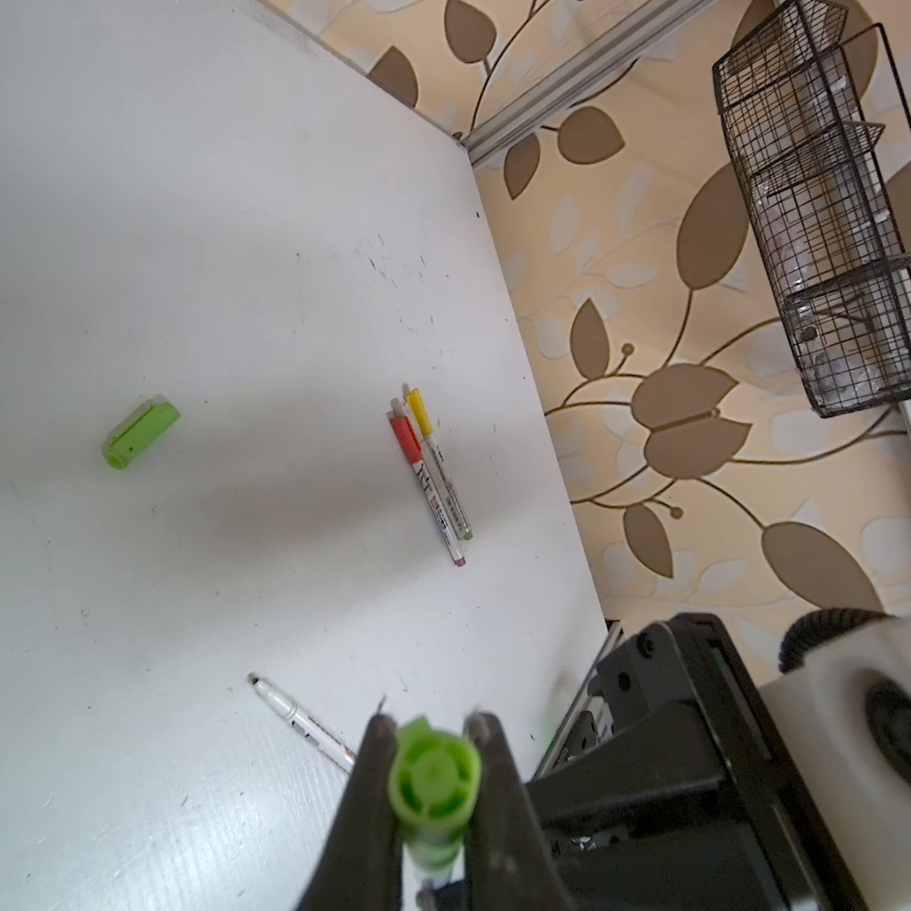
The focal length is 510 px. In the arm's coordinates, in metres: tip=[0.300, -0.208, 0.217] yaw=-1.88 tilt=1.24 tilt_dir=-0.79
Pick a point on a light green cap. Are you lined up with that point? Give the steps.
Light green cap: at (433, 778)
Where the gripper would land if lowered vertically: (30, 758)
Error right in the picture ≈ -0.023 m (measured in the arm's xy plane; from this camera angle, the point appears right of the landing spot)
Error up in the picture ≈ -0.005 m
Picture right, in the arm's axes = (cos(yaw), sin(yaw)) = (cos(-1.88), sin(-1.88)) = (-0.304, -0.953)
Picture up, in the arm's axes = (-sin(yaw), cos(yaw)) = (0.953, -0.304)
Move = error right × picture right + error up × picture up = -0.023 × (-0.304, -0.953) + (-0.005) × (0.953, -0.304) = (0.002, 0.023) m
New position = tip + move = (0.300, -0.208) + (0.002, 0.023) = (0.302, -0.185) m
Distance to move = √(0.002² + 0.023²) = 0.023 m
Lined up (within 0.02 m)? 0.023 ≥ 0.02, so no
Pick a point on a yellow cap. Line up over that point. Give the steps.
Yellow cap: at (420, 411)
Where the gripper would land if lowered vertically: (30, 758)
Error right in the picture ≈ 0.209 m
Error up in the picture ≈ 0.258 m
Picture right, in the arm's axes = (cos(yaw), sin(yaw)) = (cos(-1.88), sin(-1.88)) = (-0.304, -0.953)
Picture up, in the arm's axes = (-sin(yaw), cos(yaw)) = (0.953, -0.304)
Move = error right × picture right + error up × picture up = 0.209 × (-0.304, -0.953) + 0.258 × (0.953, -0.304) = (0.182, -0.278) m
New position = tip + move = (0.300, -0.208) + (0.182, -0.278) = (0.482, -0.486) m
Distance to move = √(0.182² + (-0.278)²) = 0.332 m
Lined up to begin with (within 0.02 m)? 0.332 ≥ 0.02, so no
